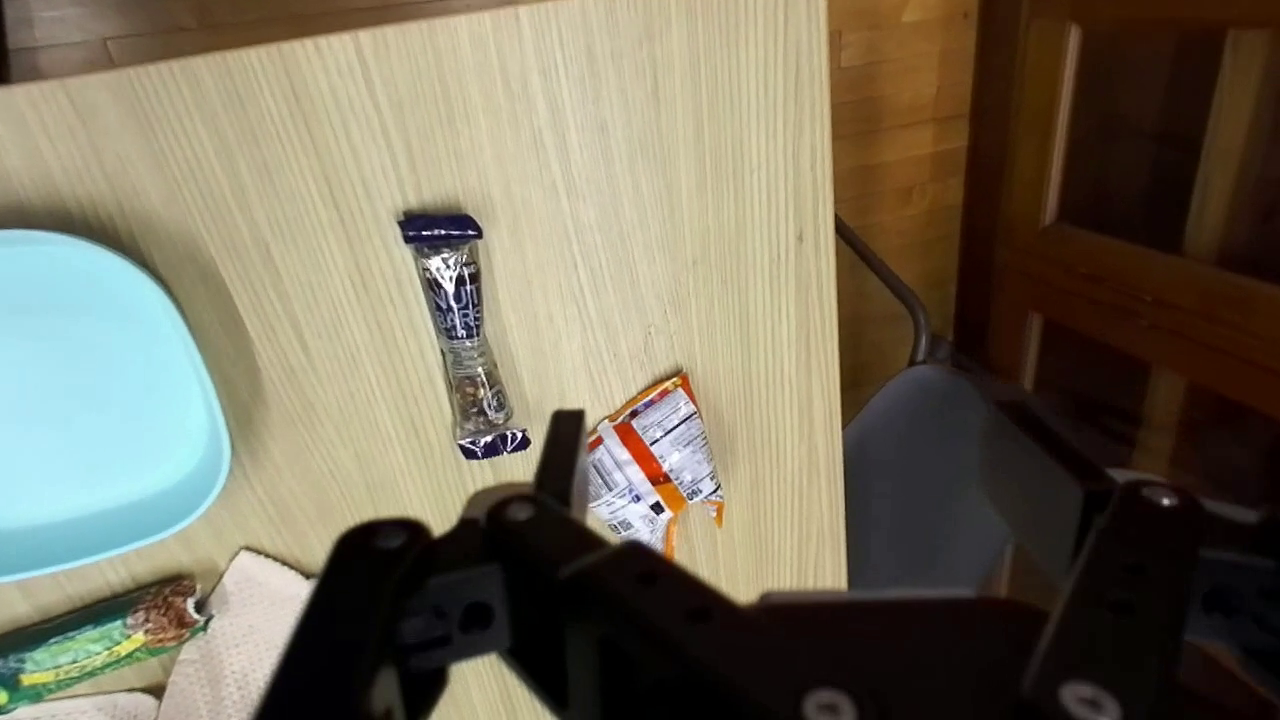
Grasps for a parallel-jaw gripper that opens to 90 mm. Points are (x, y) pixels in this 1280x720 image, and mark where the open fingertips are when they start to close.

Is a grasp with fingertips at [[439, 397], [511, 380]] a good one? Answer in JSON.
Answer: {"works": true}

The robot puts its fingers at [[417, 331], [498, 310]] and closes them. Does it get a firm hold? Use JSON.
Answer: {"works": true}

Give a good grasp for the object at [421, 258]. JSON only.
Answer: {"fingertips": [[422, 350], [503, 329]]}

